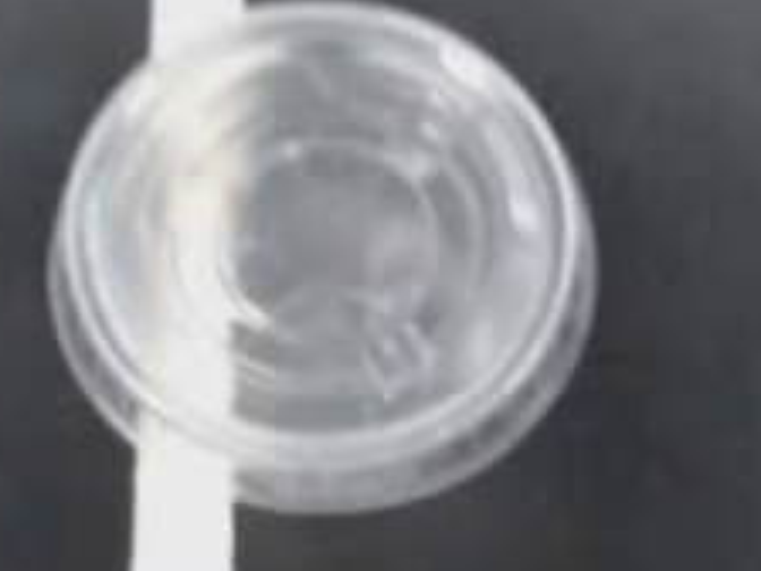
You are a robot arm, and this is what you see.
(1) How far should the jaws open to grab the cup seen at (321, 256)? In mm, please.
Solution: about 52 mm
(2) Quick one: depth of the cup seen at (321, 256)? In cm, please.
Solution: about 21.0 cm
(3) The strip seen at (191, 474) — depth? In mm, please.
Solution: about 209 mm
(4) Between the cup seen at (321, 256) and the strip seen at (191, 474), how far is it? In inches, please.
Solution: about 1.0 in
